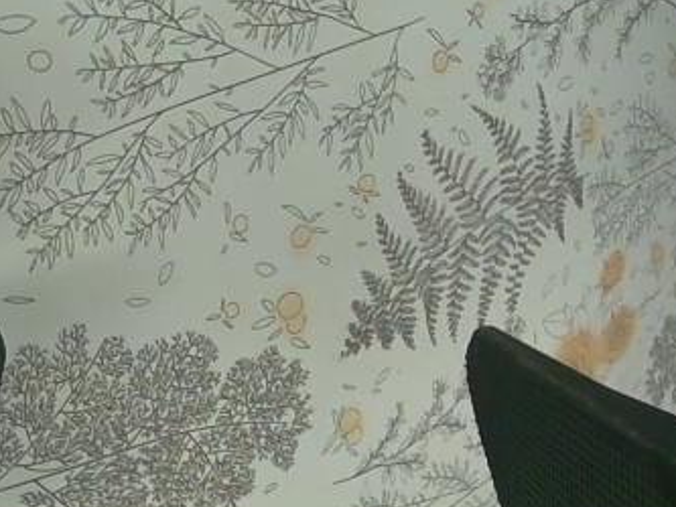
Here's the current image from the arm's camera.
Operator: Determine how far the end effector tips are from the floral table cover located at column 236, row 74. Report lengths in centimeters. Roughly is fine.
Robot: 12
